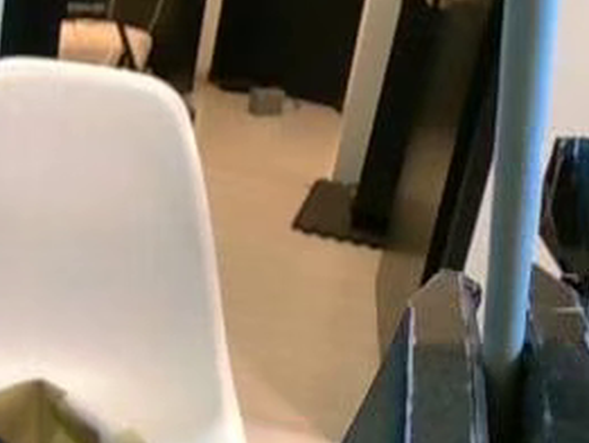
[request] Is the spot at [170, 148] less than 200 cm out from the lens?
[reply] Yes
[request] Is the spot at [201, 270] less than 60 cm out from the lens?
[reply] No
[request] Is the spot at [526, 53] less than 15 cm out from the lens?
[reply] Yes
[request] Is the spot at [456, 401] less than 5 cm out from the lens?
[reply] No
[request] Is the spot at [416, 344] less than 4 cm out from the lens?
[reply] No
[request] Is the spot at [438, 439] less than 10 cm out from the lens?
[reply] Yes
